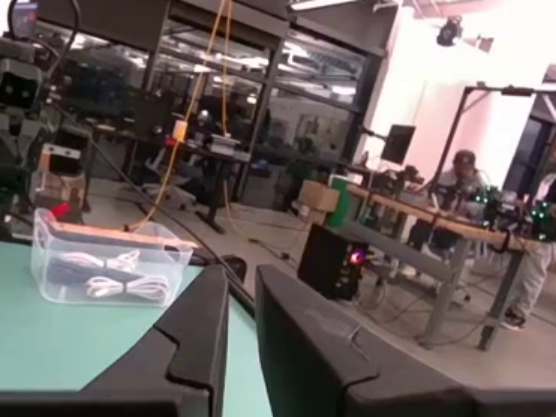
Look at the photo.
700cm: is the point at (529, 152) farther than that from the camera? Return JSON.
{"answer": false}
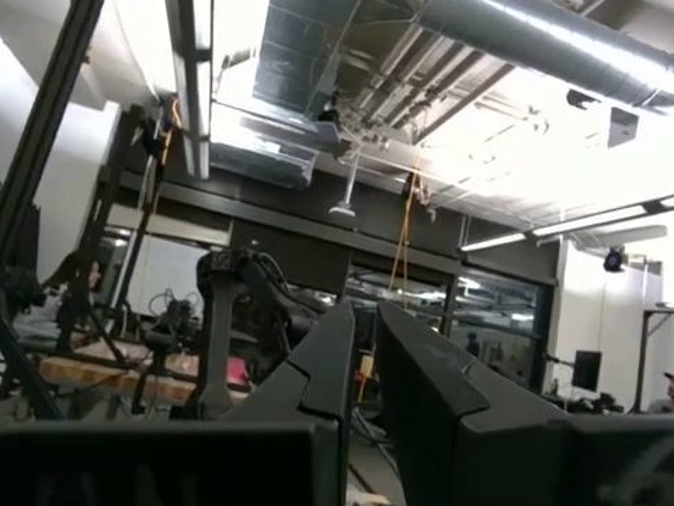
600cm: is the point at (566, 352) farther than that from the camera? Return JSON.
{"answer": false}
